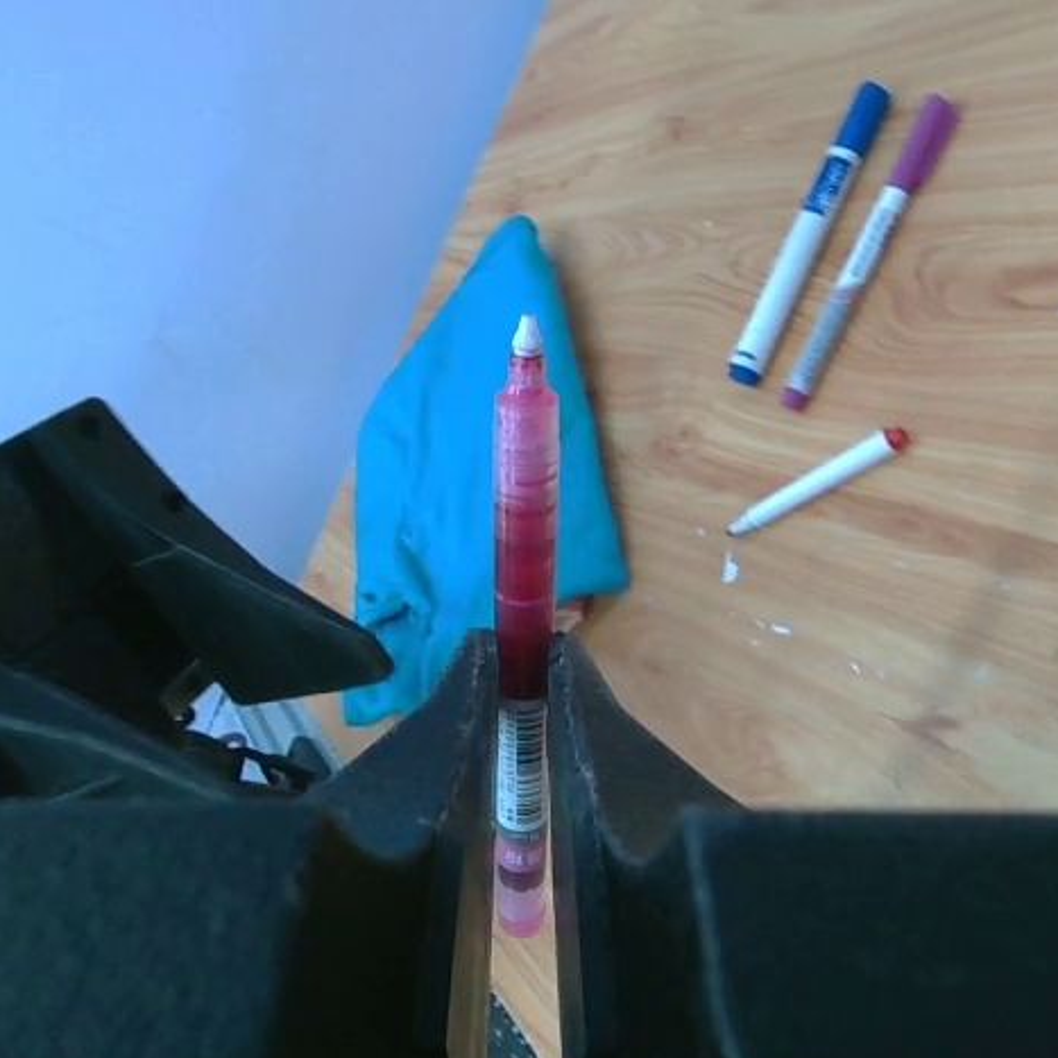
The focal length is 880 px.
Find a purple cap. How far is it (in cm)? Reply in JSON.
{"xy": [934, 125], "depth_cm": 36.0}
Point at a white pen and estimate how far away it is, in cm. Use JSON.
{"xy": [884, 442], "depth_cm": 32.9}
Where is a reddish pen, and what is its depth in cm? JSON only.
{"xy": [526, 408], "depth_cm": 12.4}
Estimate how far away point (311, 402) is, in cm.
81.3
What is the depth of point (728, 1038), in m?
0.03
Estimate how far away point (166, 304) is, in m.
0.73
